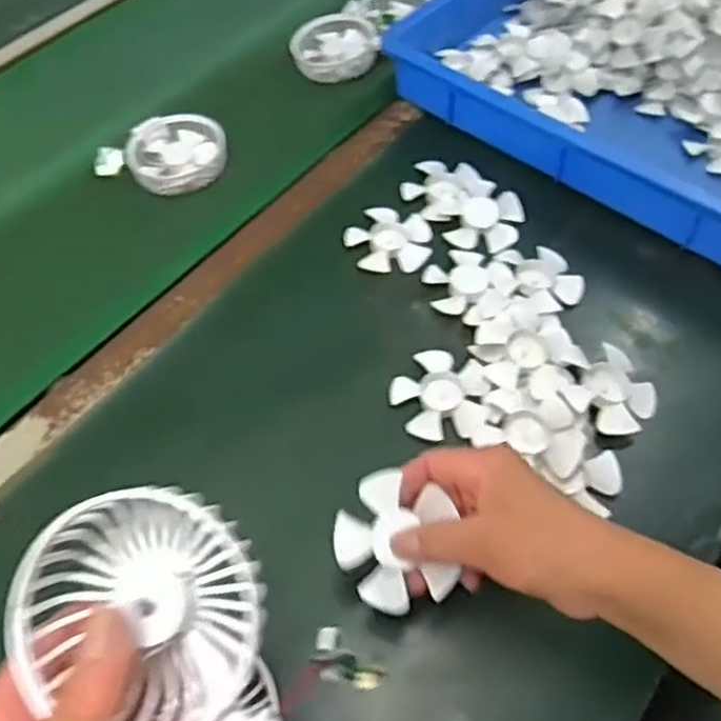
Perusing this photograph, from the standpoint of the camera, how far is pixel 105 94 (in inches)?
31.43

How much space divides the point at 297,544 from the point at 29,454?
0.214 metres

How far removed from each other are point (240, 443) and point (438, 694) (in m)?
0.239

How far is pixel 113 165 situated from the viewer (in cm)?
71.4

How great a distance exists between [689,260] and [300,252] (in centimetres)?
33.1

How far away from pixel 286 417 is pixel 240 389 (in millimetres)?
43

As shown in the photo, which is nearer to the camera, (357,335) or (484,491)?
(484,491)

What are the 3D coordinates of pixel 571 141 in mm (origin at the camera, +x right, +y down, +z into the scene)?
(181, -190, 612)

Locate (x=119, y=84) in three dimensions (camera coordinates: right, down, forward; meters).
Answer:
(-0.280, -0.320, 0.805)

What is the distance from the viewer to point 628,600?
39.6 cm

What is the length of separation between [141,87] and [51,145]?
0.123m

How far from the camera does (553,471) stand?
1.691ft

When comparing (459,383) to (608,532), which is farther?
(459,383)

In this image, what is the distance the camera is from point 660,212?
60.4 cm

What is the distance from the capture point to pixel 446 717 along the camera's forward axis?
1.473ft

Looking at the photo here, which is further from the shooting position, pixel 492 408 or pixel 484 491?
pixel 492 408

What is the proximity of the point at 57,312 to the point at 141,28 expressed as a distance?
1.182 feet

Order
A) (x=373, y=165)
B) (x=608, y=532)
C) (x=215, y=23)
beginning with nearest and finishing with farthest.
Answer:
(x=608, y=532) < (x=373, y=165) < (x=215, y=23)

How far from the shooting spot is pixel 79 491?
568 millimetres

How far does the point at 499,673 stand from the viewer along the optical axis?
45.8cm

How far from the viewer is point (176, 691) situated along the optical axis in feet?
1.024

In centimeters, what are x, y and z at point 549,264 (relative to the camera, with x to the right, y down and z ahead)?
(15.7, -8.2, 61.0)

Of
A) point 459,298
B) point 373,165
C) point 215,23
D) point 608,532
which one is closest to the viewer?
point 608,532
